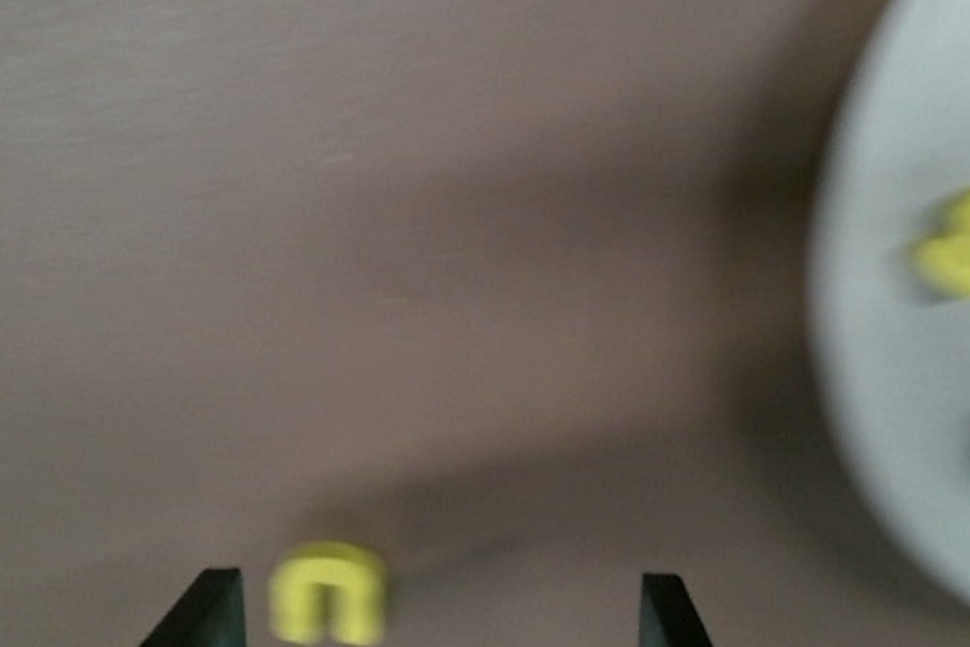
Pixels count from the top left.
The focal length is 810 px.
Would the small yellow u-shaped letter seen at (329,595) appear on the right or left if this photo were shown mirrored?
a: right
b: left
a
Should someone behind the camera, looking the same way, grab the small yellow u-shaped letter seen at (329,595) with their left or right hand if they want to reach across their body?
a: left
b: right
b
